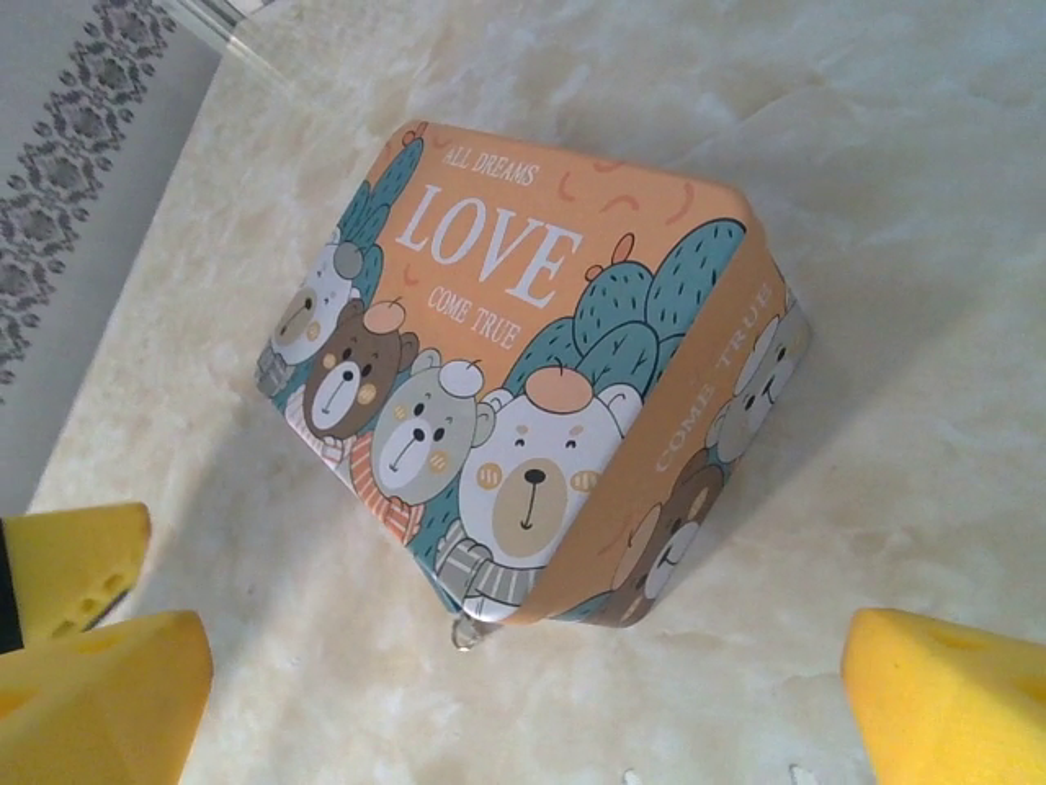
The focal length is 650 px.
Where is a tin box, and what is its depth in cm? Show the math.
Pixel: (538, 376)
Edge pixels: (412, 552), (642, 169)
Apparent size = sqrt((642 - 412)**2 + (552 - 169)**2) = 447 px
Actual size ~ 12.6 cm
Distance from the camera = focal length * actual size / apparent size = 650 * 12.6 / 447 = 18.3 cm
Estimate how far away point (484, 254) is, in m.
0.21
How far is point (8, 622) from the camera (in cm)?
24.9
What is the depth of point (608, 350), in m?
0.17
